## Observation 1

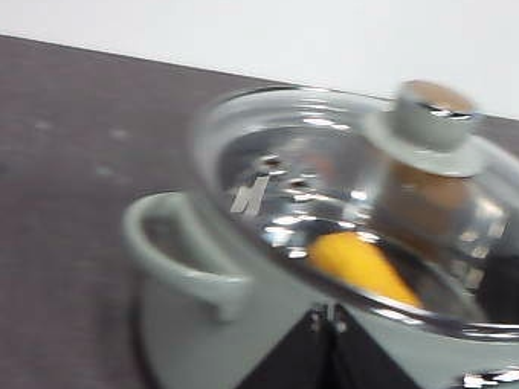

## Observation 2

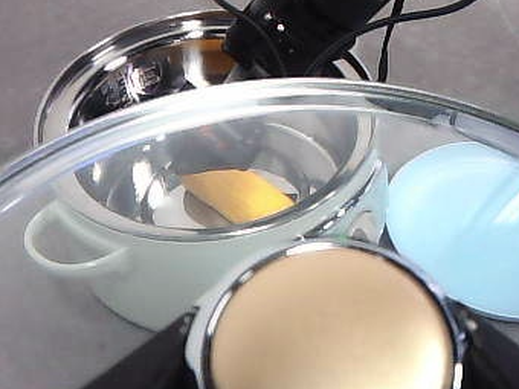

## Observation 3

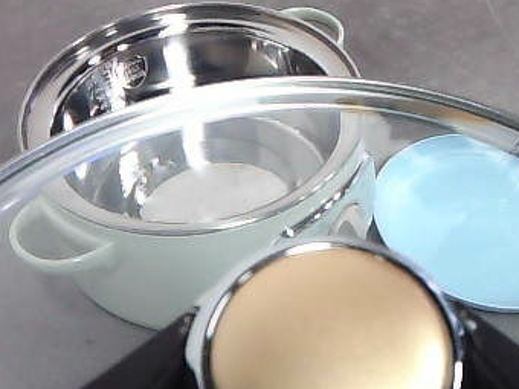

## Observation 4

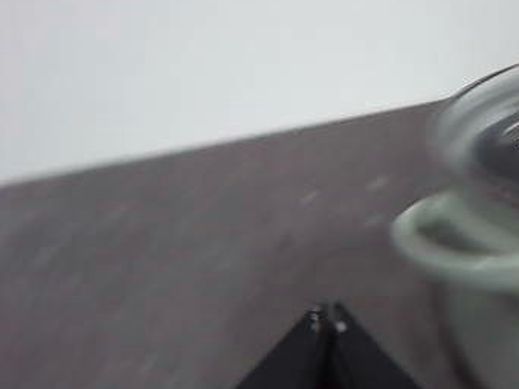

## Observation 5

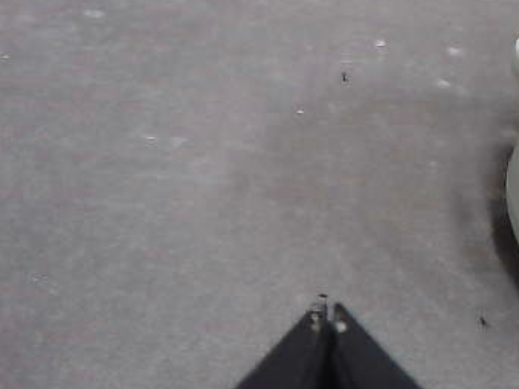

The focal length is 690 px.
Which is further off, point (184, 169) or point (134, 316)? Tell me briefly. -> Point (184, 169), by depth.
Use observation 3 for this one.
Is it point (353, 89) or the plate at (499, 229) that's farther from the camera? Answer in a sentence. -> It's the plate at (499, 229).
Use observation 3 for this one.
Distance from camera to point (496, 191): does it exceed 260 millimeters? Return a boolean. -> true
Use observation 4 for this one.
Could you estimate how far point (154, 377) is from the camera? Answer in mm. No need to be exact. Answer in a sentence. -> Point (154, 377) sits about 432 millimeters away.
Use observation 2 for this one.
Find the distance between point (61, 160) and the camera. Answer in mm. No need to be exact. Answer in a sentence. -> The depth is 197 millimeters.
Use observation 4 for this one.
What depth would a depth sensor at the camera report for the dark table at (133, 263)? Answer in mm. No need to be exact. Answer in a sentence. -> It's 573 millimeters away.
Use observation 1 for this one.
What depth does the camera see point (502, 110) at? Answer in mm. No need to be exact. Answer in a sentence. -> Point (502, 110) sits about 989 millimeters away.
